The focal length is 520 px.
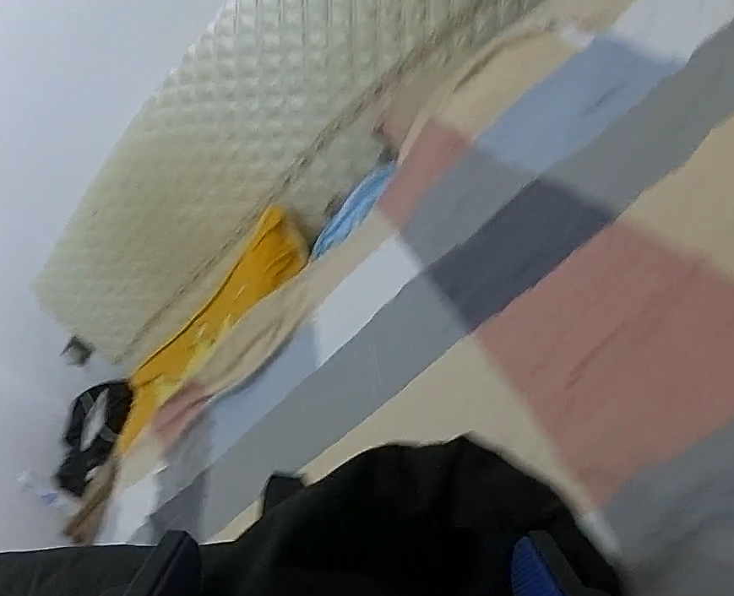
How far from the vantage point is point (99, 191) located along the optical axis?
1.134 metres

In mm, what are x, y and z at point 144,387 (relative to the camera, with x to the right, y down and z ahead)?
(-540, 201, 1171)

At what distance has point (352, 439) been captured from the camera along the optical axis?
50.6 cm

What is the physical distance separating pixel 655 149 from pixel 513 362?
271mm

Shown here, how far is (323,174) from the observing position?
3.605 ft

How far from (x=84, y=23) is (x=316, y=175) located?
698 millimetres

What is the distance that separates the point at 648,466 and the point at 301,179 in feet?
3.181

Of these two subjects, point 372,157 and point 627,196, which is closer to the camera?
point 627,196

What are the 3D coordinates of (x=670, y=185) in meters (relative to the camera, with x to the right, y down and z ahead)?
(0.266, -0.112, 0.400)

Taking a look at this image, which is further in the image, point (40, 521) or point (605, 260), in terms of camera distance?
point (40, 521)

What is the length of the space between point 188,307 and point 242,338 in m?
0.415

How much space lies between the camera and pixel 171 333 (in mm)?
1260

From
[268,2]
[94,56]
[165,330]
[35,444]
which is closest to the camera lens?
[268,2]

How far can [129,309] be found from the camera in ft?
4.169

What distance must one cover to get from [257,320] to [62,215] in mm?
784

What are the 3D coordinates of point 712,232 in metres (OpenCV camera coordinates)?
(0.260, -0.063, 0.331)

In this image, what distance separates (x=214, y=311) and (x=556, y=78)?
79.8 centimetres

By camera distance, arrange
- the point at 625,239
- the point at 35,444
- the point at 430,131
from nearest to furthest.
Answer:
the point at 625,239 → the point at 430,131 → the point at 35,444

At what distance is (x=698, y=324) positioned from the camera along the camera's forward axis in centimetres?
29.2

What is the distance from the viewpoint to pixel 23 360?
4.931 ft

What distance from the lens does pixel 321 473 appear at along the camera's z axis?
0.510m

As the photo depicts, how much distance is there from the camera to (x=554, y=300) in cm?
41.8

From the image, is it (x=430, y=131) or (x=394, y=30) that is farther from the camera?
(x=394, y=30)
